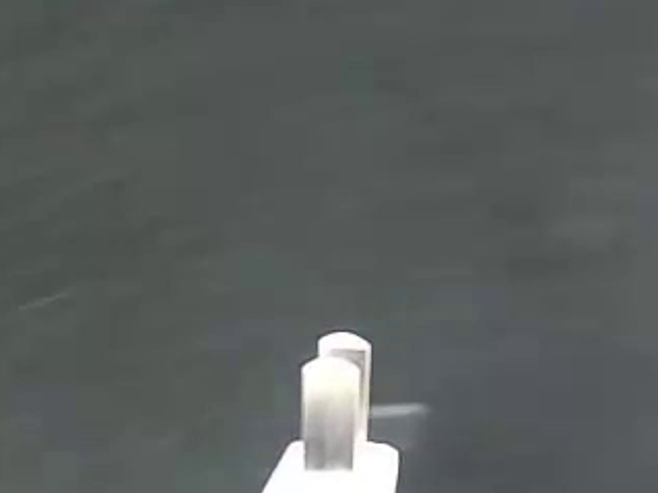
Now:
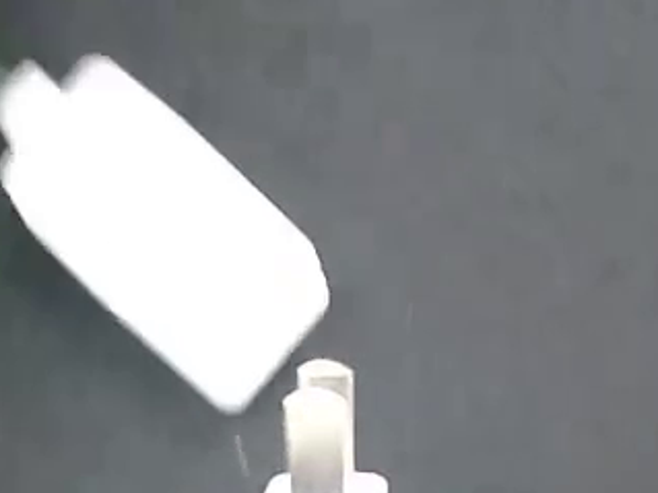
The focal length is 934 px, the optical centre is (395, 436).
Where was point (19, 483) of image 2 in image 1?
out of view
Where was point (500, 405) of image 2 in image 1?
[145, 31]
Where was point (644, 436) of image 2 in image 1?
[309, 83]
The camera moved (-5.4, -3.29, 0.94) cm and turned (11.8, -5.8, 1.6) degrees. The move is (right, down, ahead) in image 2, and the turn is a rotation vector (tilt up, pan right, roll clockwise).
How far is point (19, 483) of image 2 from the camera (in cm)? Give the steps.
In image 1: out of view, so can't triangulate
Depth by eye: about 17.1 cm
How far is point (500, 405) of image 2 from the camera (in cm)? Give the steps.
In image 1: (145, 31)
Lens distortion: small
Without the rotation = (145, 31) rotated by (-11.8, 5.8, -1.6) degrees = (249, 255)
Disparity in x = 249 - 500 = -251 px
Pixels from centre = 249 - 395 = -146 px
Depth = (focal length * move right - pixels from centre * move ahead) / disparity = (934 * (-5.4) - (-146) * 0.94) / (-251) = (-5043.6 - (-137.24)) / (-251) = -4906.36 / (-251) = 19.5 cm
